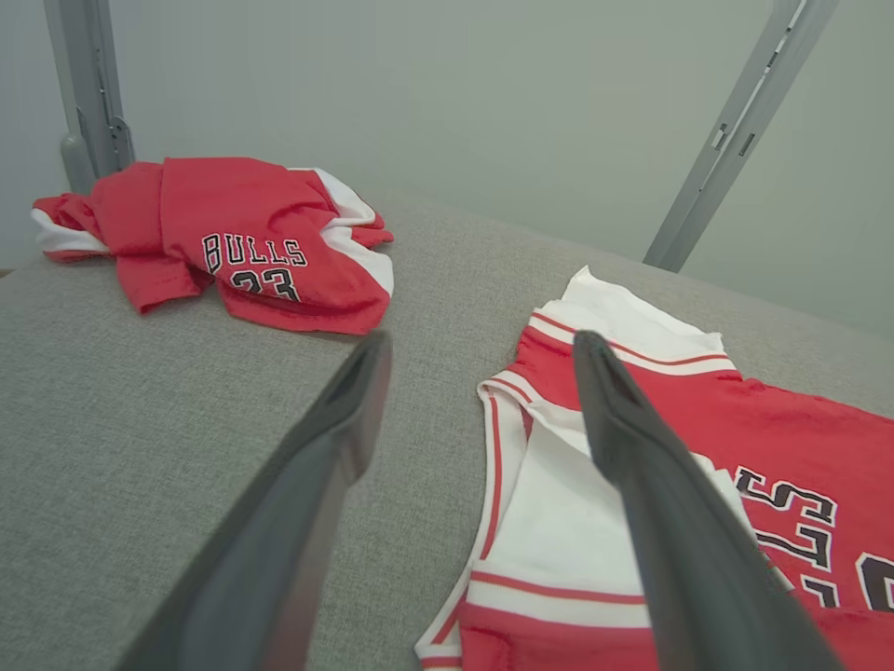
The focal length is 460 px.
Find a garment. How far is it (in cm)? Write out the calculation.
Pixel: (241, 222)
Endpoints: (33, 217), (387, 257)
Apparent span = sqrt((387 - 33)^2 + (257 - 217)^2) = 356 px
True span ≈ 23.7 cm
Distance = focal length * true span / apparent span = 460 * 23.7 / 356 = 30.6 cm
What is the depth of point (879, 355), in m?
0.469
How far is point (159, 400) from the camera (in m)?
0.228
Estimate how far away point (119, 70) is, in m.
0.743
